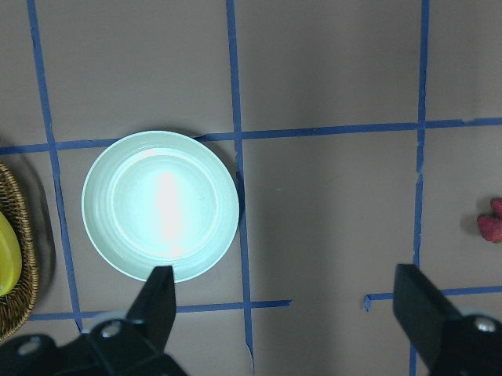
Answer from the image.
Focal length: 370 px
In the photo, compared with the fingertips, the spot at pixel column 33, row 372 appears lower.
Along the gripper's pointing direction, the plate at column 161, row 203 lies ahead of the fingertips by 12 inches.
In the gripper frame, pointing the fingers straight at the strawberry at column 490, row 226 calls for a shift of 11 inches right and 3 inches down.
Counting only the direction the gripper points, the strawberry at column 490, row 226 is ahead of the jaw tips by 13 inches.
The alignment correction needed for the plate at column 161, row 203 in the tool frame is 6 inches left and 2 inches down.
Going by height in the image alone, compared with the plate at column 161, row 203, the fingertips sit lower.
